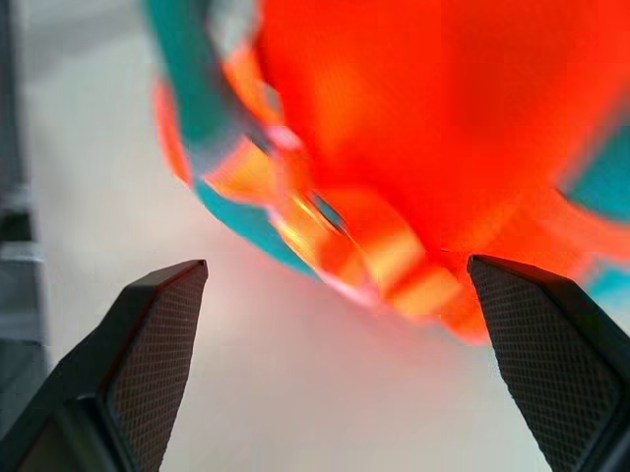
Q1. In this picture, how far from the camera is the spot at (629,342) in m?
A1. 0.064 m

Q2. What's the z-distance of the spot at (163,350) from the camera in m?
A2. 0.074 m

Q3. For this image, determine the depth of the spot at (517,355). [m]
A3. 0.083 m

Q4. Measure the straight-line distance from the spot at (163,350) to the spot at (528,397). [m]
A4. 0.074 m

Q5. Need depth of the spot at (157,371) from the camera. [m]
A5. 0.071 m

